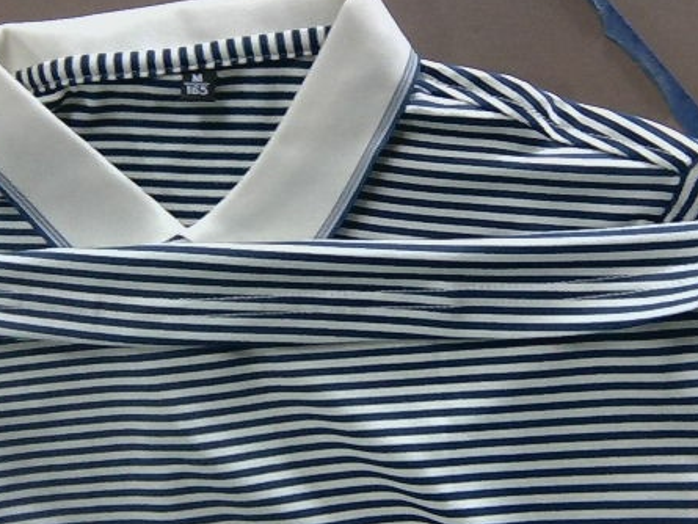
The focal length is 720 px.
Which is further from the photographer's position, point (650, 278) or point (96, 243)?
point (96, 243)

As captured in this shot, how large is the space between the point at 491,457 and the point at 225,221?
0.14m

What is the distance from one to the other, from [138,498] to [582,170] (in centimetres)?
22.0

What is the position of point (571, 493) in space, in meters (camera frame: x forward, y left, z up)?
(0.279, -0.086, -0.089)

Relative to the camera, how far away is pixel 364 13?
0.28 meters

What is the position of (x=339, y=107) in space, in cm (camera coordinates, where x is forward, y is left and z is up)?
(28.9, 0.4, 6.2)

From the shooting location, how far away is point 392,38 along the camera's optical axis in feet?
0.93

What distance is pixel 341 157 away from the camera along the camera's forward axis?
29.1cm

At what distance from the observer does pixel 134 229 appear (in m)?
0.30

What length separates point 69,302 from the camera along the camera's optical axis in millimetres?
292

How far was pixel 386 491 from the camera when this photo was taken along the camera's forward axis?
0.933 feet

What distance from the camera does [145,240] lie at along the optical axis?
296 mm

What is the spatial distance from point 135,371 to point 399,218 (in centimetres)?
12.3

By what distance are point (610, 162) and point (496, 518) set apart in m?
0.14

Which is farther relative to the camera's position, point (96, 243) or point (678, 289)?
point (96, 243)

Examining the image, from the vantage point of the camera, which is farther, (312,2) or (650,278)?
(312,2)

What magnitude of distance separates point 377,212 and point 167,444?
0.13 m

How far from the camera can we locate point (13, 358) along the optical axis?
303 mm

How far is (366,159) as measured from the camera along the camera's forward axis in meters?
0.29

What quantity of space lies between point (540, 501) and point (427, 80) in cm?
17.1

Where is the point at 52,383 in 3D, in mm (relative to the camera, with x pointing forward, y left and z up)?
(300, 122, -50)
